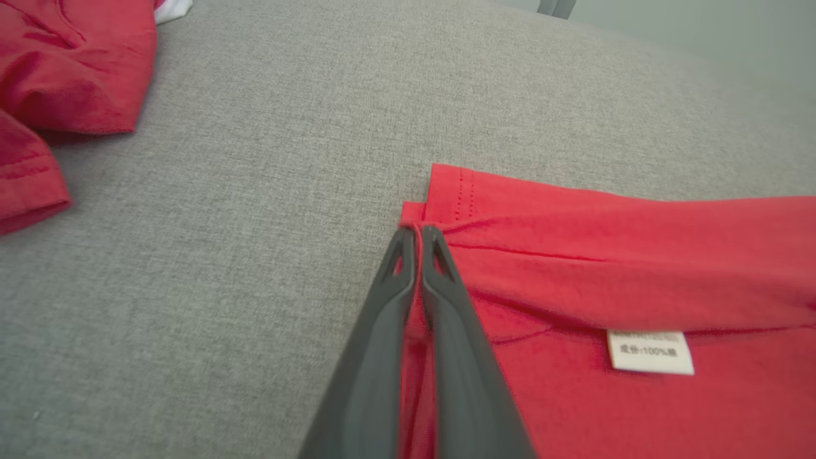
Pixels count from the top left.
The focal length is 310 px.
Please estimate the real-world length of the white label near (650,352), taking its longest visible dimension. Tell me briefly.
Estimated 0.029 metres.

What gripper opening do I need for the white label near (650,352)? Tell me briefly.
Maybe 0.014 metres.

